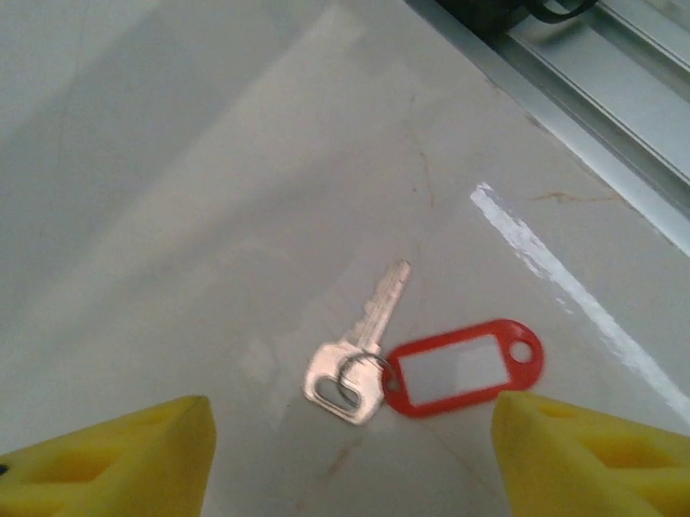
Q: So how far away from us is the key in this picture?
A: 14 cm.
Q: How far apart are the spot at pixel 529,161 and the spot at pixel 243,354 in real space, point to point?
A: 12 cm.
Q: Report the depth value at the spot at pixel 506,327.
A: 13 cm.
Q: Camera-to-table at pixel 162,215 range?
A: 16 cm.
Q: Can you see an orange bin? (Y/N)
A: N.
